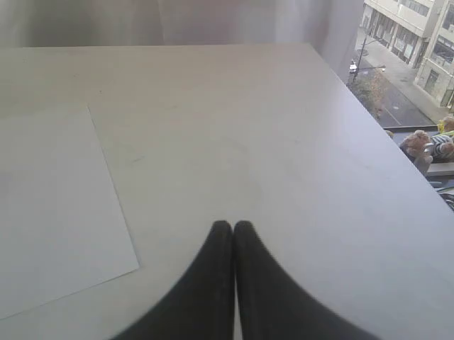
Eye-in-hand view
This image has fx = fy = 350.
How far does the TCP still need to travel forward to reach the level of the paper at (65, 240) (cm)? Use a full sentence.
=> Along the gripper's pointing direction, the paper at (65, 240) lies ahead of the fingertips by 16.6 cm.
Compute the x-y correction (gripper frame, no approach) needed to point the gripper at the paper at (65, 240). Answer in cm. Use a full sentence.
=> Aligning the claw with the paper at (65, 240) in gripper coordinates takes 14.1 cm to the left and 10.5 cm down.
